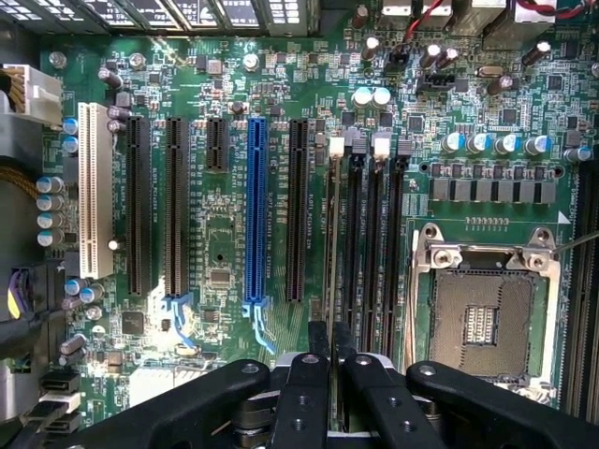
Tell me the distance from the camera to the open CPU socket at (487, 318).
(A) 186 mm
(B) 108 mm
(A) 186 mm
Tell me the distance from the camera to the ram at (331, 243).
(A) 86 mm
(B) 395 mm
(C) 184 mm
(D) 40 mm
(C) 184 mm
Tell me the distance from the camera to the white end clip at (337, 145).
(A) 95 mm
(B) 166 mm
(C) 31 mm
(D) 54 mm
(B) 166 mm
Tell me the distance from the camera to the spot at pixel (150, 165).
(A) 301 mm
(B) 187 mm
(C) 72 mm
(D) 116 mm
(B) 187 mm
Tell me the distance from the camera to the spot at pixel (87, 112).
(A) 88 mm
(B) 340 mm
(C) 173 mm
(C) 173 mm
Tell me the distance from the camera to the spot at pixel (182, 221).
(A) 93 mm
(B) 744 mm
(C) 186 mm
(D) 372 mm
(C) 186 mm
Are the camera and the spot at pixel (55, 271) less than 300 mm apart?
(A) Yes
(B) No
(A) Yes
